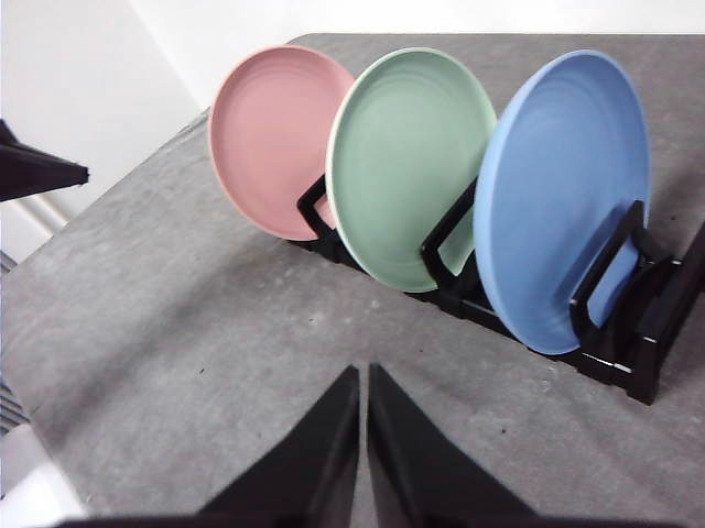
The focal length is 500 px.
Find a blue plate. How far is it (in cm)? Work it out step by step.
Pixel: (564, 169)
Opposite edges: (498, 314), (620, 67)
Apparent span = √((620 - 498)² + (314 - 67)²) = 275 px
Real span ≈ 18.6 cm
Depth = focal length · real span / apparent span = 500 · 18.6 / 275 = 33.8 cm
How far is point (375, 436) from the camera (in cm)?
10.4
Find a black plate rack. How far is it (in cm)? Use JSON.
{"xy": [622, 352], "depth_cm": 34.8}
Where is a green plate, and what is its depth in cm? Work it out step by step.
Pixel: (414, 121)
Opposite edges: (362, 268), (440, 51)
Apparent span = √((440 - 362)² + (268 - 51)²) = 231 px
Real span ≈ 18.6 cm
Depth = focal length · real span / apparent span = 500 · 18.6 / 231 = 40.3 cm
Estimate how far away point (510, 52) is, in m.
0.70
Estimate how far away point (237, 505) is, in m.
0.07
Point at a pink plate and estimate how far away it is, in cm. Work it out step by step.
Pixel: (275, 107)
Opposite edges: (252, 221), (293, 46)
Apparent span = √((293 - 252)² + (221 - 46)²) = 180 px
Real span ≈ 18.3 cm
Depth = focal length · real span / apparent span = 500 · 18.3 / 180 = 50.8 cm
